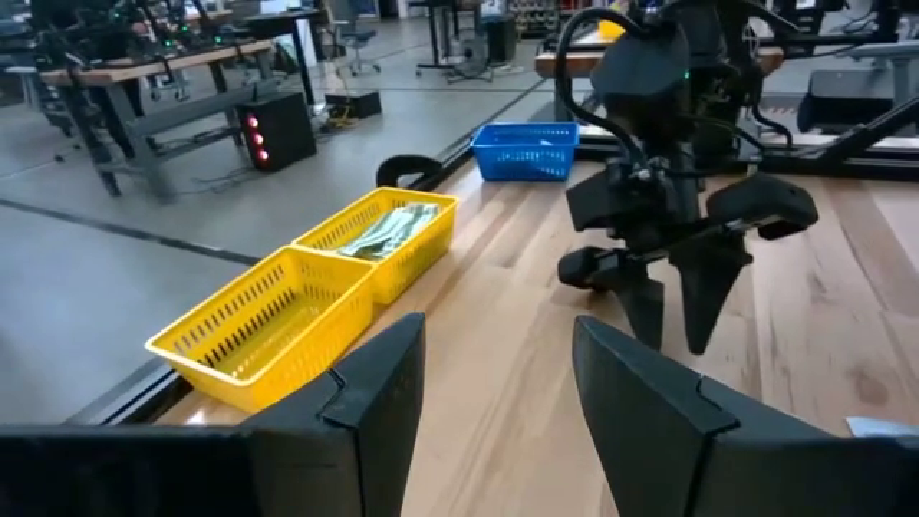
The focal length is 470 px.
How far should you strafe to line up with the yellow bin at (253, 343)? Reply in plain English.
199 millimetres left, roughly.
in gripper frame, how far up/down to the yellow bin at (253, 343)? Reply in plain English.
It's 155 millimetres down.
